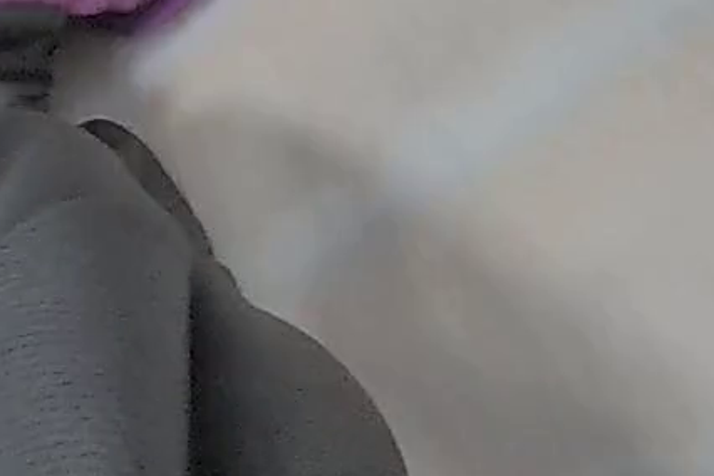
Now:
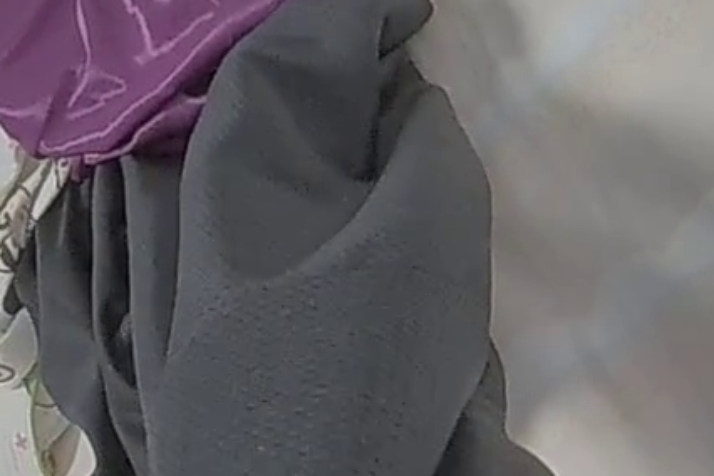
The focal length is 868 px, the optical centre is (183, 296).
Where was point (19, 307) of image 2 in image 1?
out of view
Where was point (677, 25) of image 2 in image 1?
out of view
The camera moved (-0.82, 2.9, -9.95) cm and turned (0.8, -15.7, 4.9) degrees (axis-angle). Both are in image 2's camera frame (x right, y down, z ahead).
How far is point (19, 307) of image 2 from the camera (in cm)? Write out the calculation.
Match in image 1: out of view, so can't triangulate
Depth ~ 41.7 cm
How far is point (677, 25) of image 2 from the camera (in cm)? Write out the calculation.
Match in image 1: out of view, so can't triangulate
Depth ~ 19.9 cm
